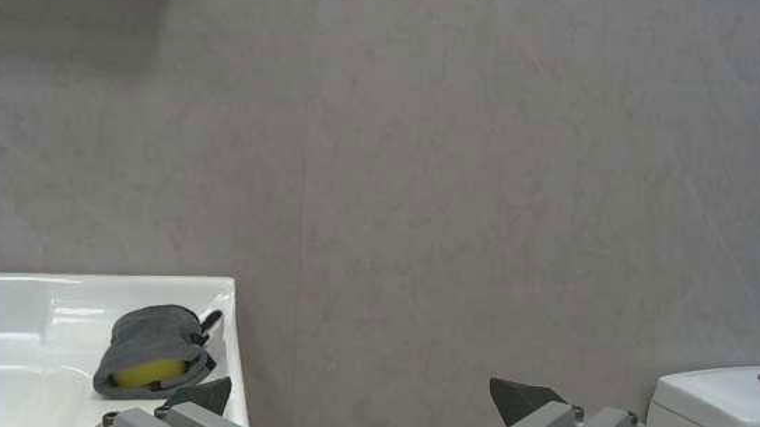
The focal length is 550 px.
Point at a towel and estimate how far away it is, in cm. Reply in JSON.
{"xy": [149, 350], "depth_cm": 50.4}
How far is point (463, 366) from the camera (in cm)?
82.4
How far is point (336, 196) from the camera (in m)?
0.736
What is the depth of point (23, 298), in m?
0.640
